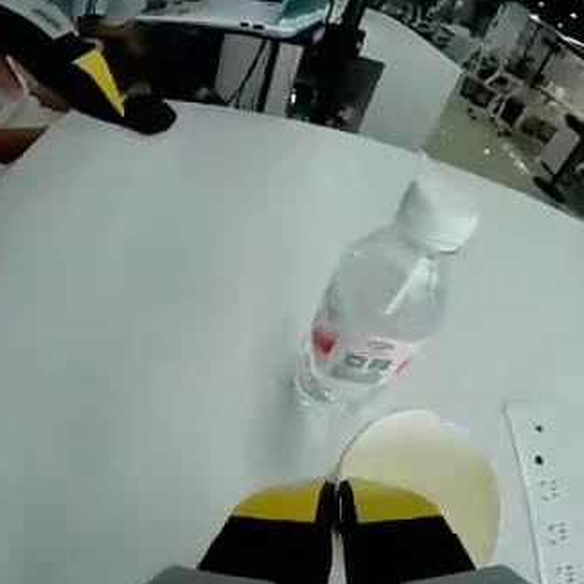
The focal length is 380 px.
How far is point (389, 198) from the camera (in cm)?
47.8
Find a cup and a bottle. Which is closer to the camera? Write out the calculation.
Cup: at (426, 475), depth ≈ 12.3 cm
Bottle: at (378, 309), depth ≈ 17.5 cm
Depths: 12.3 < 17.5
Closer: cup
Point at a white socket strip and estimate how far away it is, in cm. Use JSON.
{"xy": [534, 493], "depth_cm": 27.0}
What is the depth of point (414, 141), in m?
2.078
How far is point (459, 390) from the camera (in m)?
0.318
